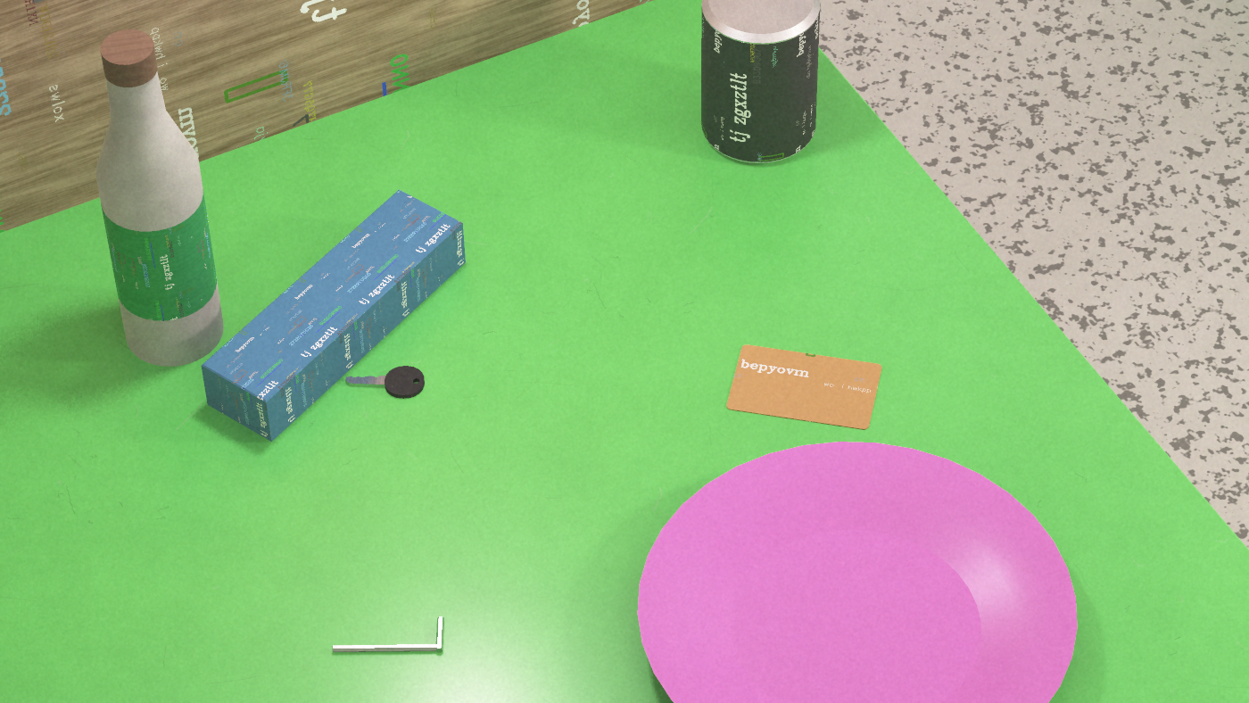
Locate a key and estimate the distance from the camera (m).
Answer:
(394, 382), 1.975 m

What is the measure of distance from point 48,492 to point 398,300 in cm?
24.2

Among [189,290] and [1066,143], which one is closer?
[189,290]

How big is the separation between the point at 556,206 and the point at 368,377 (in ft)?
0.609

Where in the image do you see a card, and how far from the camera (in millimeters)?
(805, 386), 1970 millimeters

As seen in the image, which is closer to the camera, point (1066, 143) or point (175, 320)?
point (175, 320)

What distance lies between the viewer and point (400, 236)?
2.013 m

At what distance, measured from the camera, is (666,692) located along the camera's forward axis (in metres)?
1.788

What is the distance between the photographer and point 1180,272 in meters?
3.110

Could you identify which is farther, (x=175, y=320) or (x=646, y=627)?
(x=175, y=320)

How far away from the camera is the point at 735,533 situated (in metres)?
1.879

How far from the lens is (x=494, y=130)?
6.988 feet

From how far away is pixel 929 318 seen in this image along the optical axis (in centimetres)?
200.9

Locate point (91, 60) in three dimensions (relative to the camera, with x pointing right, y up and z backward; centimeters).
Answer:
(-32.7, 17.9, -201.4)

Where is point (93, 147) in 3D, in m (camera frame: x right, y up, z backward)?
(-0.334, 0.128, -2.062)

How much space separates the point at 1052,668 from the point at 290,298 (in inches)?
20.25

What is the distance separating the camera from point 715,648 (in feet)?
5.994

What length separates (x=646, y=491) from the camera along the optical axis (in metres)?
1.917

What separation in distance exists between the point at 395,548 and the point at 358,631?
63 millimetres
